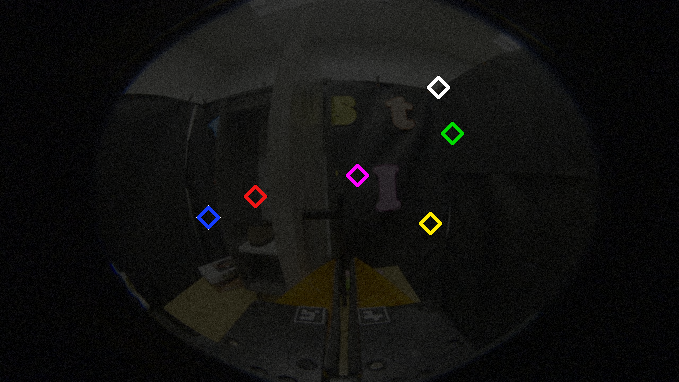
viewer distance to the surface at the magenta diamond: 38.9 inches.
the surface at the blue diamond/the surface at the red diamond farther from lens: The surface at the blue diamond.
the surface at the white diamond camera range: 33.5 inches.
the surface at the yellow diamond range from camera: 41.2 inches.
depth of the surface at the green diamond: 34.6 inches.
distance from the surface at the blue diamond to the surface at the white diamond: 74.4 inches.
